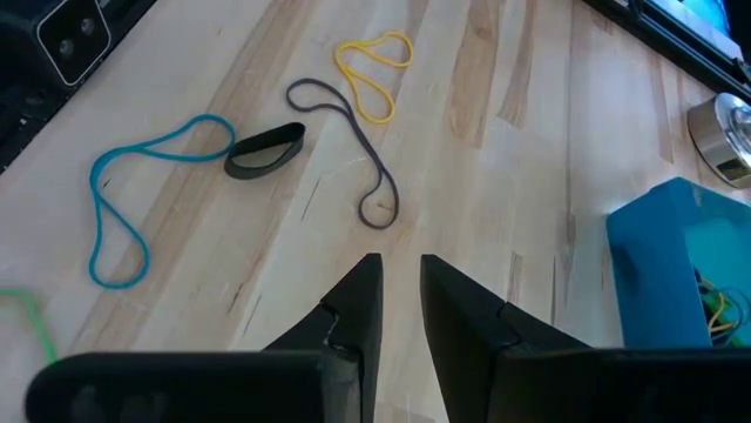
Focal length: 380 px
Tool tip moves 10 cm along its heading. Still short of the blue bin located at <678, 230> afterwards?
Yes
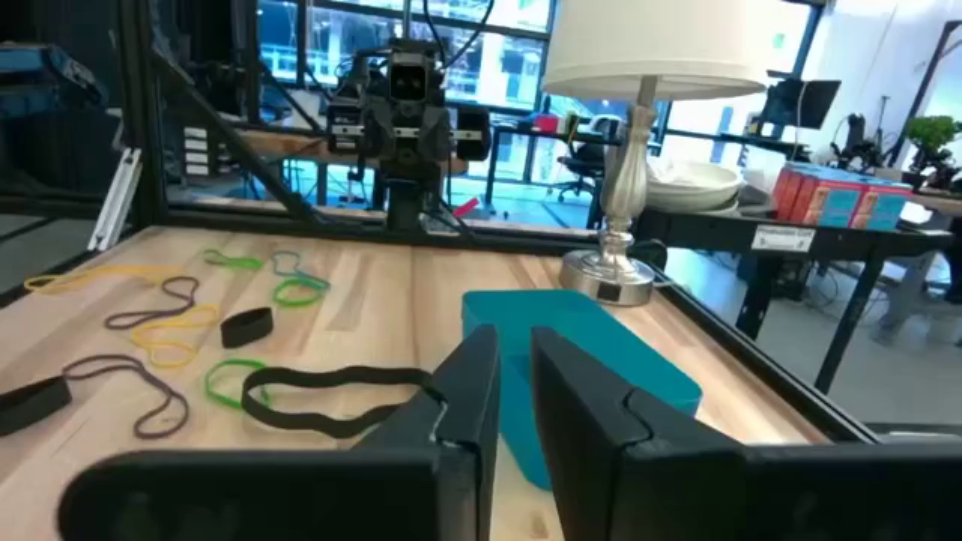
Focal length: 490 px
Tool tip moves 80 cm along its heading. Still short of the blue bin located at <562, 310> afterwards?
No
